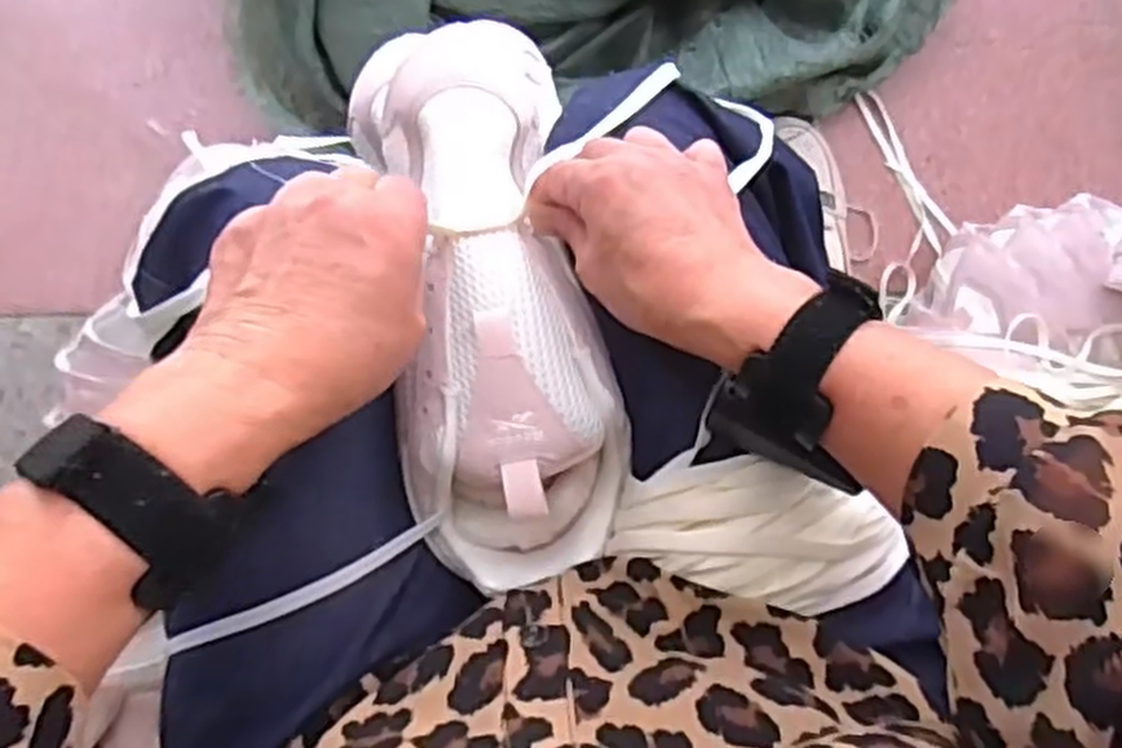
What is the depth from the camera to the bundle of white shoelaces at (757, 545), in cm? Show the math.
Edges: (626, 484), (898, 572)
True span across the view ≈ 12.4 cm
Apparent span = √((898 - 626)² + (572 - 484)²) = 286 px
Focal length ≈ 920 px
Depth = focal length × true span / apparent span = 920 × 12.4 / 286 = 39.9 cm
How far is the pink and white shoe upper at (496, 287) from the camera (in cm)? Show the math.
Edges: (449, 24), (536, 582)
True span across the view ≈ 25.7 cm
Apparent span = √((536 - 449)² + (582 - 24)²) = 565 px
Depth = focal length × true span / apparent span = 920 × 25.7 / 565 = 41.8 cm
